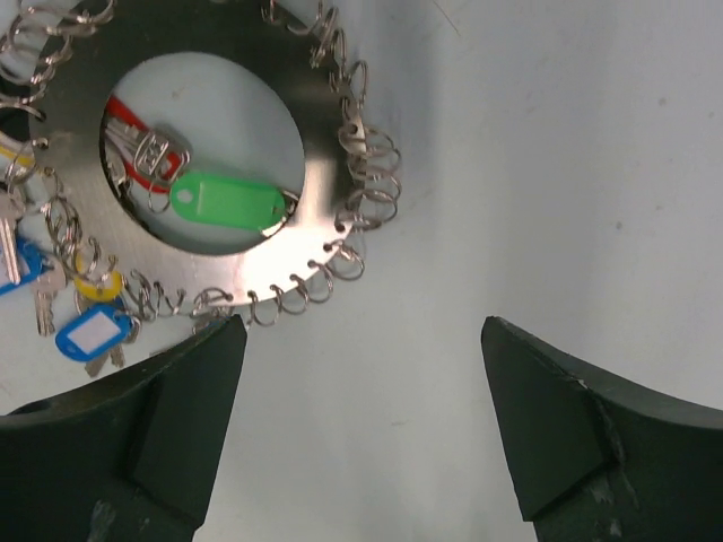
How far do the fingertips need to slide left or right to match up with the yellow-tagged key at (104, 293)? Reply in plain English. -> The side-to-side move that centers the gripper on the yellow-tagged key at (104, 293) is 13.3 cm to the left.
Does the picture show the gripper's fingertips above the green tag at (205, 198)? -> No.
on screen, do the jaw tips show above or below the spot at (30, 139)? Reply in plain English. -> In the image, the jaw tips are below the spot at (30, 139).
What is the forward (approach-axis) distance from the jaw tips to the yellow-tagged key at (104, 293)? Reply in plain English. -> For the fingertips to be even with the yellow-tagged key at (104, 293), the arm must advance 5.3 cm.
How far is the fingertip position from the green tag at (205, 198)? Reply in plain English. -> From the fingertips, the distance to the green tag at (205, 198) comes to 9.8 cm.
